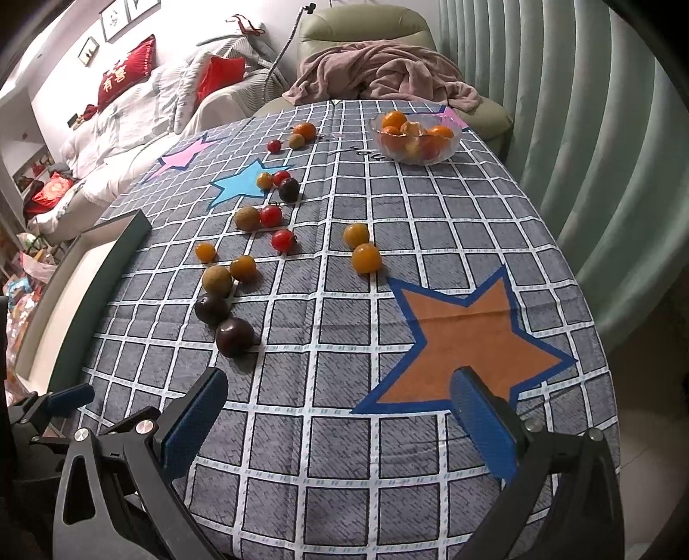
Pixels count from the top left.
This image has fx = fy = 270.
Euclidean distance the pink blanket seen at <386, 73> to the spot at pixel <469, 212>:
0.847 m
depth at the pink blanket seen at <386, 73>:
0.694 m
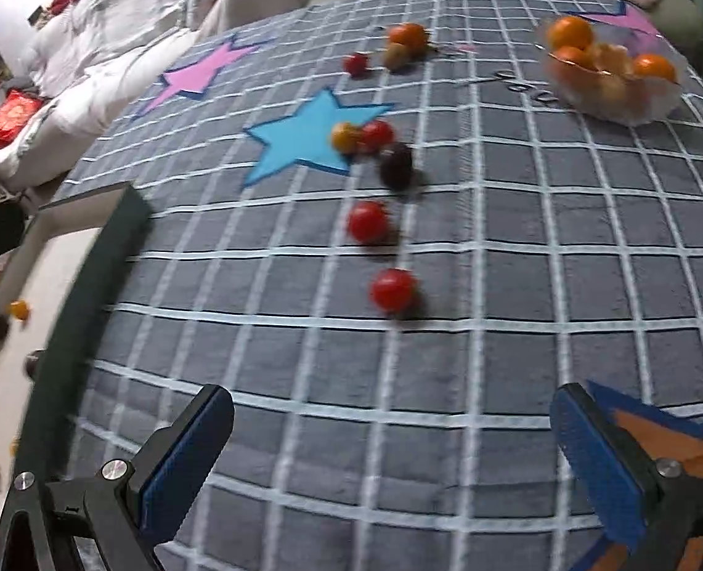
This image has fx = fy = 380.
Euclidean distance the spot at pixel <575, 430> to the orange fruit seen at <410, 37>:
0.335 m
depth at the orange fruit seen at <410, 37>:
0.288 m
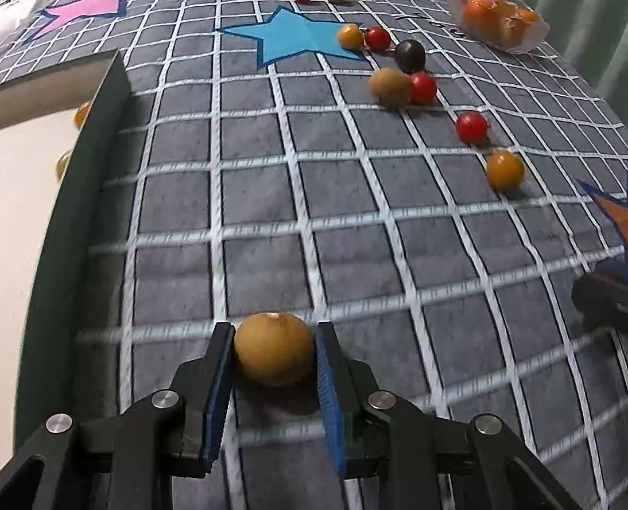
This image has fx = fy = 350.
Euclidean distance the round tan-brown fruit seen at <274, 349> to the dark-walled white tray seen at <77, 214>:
0.103 m
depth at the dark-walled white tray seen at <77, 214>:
0.128 m
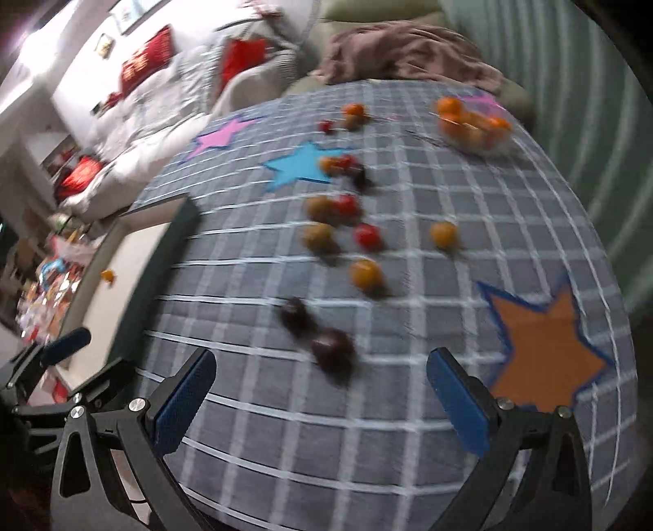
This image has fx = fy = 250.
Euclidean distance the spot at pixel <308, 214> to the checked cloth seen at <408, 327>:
0.136 m
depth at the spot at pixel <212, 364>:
0.102 m
